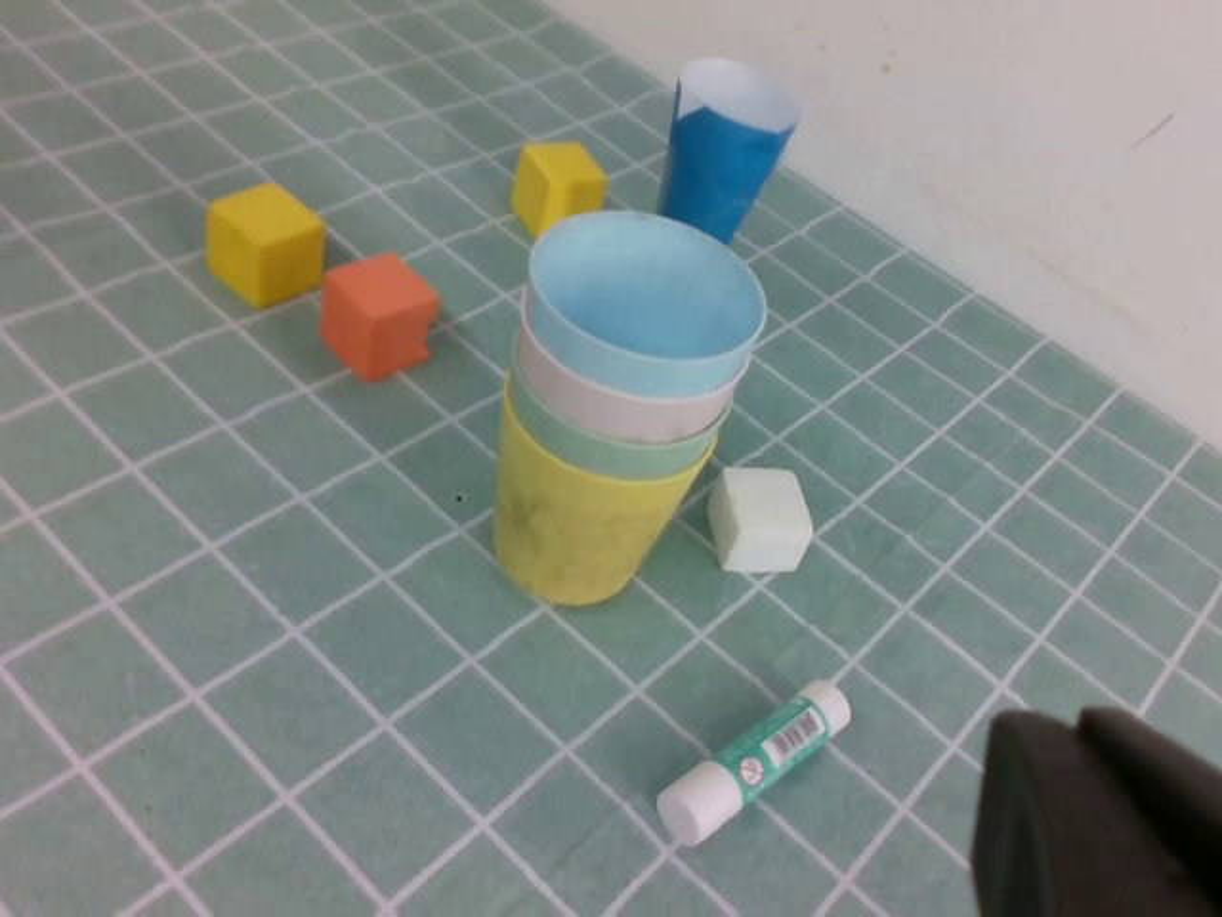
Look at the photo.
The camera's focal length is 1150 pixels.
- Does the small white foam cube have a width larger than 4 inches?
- No
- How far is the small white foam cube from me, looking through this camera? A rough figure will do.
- About 20 inches
